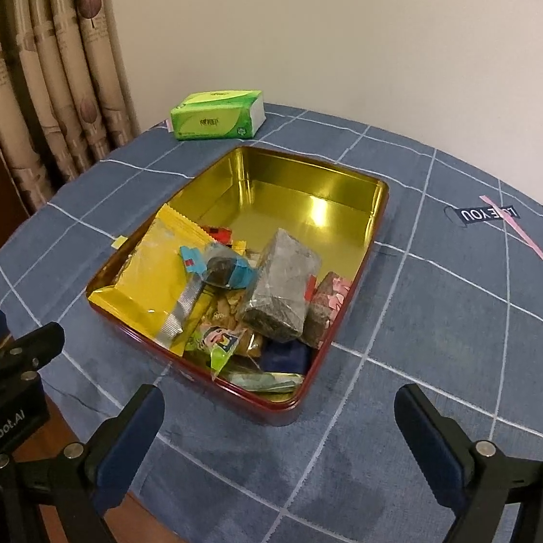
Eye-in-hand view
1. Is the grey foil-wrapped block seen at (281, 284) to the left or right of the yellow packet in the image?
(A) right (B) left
(A)
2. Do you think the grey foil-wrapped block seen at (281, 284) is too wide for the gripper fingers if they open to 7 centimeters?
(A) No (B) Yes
(A)
